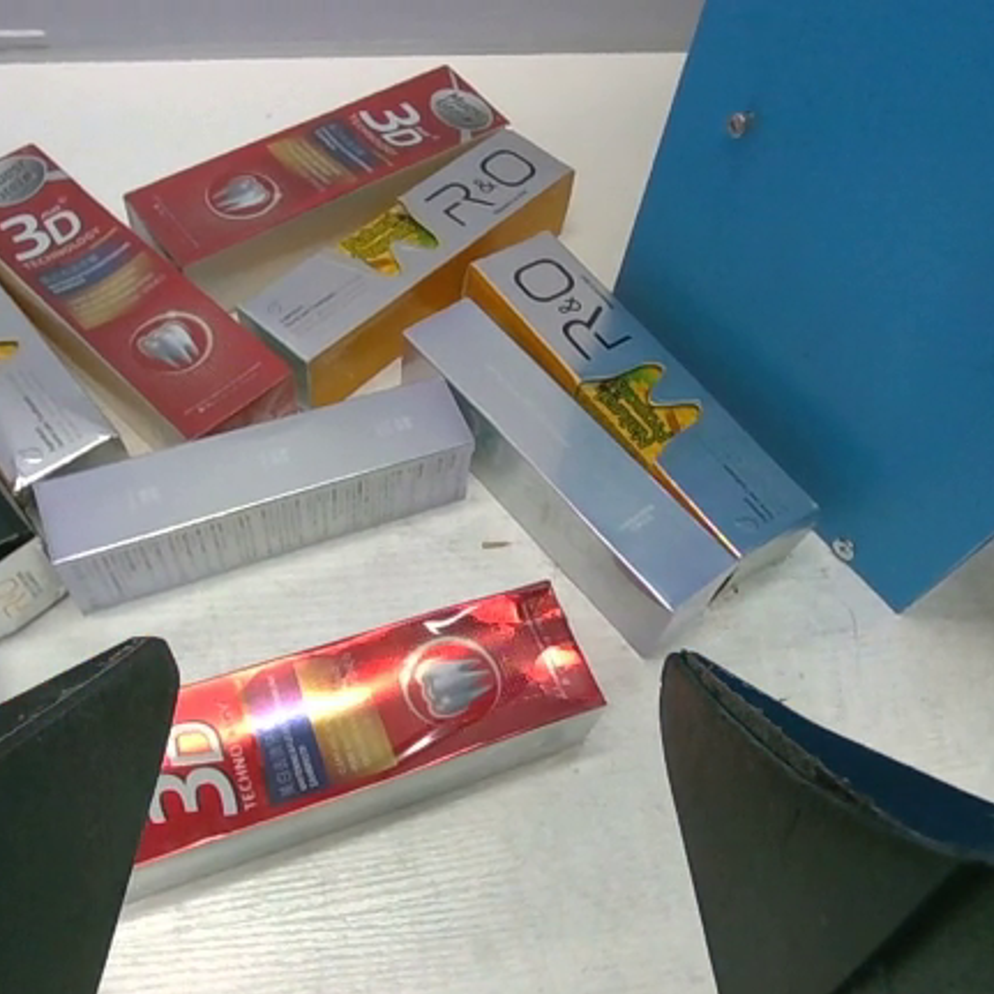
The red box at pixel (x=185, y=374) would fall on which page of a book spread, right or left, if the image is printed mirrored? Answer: right
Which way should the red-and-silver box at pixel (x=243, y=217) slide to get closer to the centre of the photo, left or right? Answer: right
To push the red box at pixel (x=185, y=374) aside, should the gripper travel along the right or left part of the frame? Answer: left
